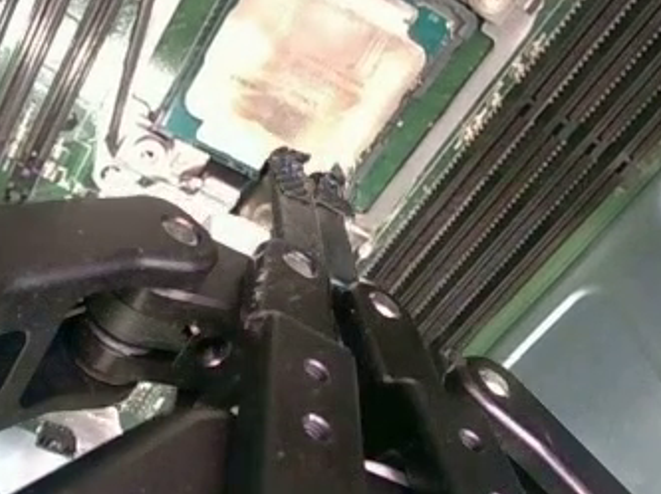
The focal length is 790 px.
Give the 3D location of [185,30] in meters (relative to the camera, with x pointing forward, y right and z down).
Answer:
(0.172, -0.032, -0.048)

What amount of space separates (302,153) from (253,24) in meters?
0.029

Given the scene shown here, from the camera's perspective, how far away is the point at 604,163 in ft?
0.663

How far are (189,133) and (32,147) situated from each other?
39 mm

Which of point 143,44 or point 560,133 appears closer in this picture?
point 143,44

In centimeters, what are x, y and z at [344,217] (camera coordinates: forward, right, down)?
(15.4, 0.2, -0.6)

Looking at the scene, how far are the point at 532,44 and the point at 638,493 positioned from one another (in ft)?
0.329

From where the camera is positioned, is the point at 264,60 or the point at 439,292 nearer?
the point at 264,60

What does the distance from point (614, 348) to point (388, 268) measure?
0.058 metres

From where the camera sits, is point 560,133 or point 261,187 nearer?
point 261,187

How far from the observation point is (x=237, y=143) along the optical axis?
181 millimetres

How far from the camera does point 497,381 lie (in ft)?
0.403

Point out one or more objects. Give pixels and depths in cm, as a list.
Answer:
- cpu [310, 54]: 17.1 cm

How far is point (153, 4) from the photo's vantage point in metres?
0.168

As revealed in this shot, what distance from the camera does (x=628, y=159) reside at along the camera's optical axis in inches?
7.94

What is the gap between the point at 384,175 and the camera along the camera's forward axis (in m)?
0.197

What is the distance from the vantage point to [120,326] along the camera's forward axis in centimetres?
10.3

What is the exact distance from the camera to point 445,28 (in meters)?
0.176
